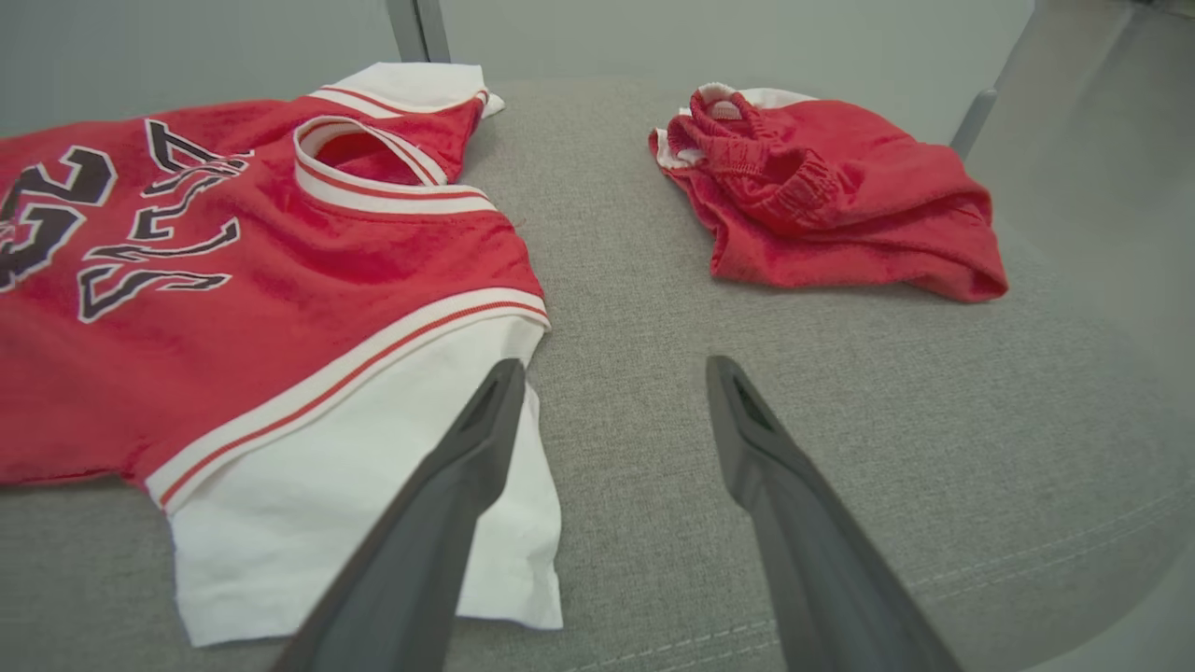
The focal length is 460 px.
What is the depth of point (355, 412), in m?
0.172
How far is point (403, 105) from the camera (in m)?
0.306
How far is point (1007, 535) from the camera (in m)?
0.173
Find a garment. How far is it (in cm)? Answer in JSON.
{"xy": [840, 203], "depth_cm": 21.5}
